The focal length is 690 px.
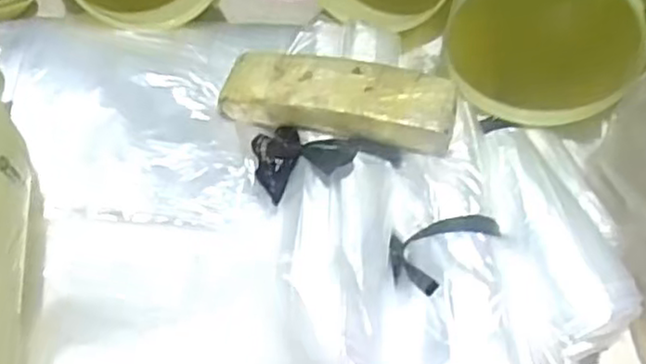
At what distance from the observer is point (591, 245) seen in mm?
459

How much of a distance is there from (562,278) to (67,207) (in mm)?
338

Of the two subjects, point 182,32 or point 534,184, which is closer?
point 534,184

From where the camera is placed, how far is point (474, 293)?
425mm

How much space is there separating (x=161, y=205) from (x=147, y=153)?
0.043 meters

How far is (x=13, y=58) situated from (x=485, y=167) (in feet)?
1.194

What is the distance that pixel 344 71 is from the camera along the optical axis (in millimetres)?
518

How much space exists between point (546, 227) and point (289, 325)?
19.6 centimetres

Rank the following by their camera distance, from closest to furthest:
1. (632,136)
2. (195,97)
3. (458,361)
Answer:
(458,361) < (632,136) < (195,97)

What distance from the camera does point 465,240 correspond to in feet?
1.481

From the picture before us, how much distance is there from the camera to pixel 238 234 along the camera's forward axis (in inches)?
18.26

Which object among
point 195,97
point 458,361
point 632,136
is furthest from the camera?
point 195,97

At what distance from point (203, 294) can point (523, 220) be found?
8.80 inches

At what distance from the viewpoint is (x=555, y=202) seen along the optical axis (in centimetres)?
48.5

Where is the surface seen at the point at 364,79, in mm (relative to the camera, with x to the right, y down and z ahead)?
(30, -76, 510)

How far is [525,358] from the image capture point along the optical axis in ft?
1.336

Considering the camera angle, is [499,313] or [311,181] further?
[311,181]

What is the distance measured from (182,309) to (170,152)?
123 mm

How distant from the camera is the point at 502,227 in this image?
0.476 metres

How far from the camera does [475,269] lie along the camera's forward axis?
1.433ft

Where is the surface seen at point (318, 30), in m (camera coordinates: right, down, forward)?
(-0.004, -0.129, 0.587)

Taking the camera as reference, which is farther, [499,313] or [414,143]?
[414,143]

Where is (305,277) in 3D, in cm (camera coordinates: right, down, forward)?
(-1.0, 5.8, 41.9)
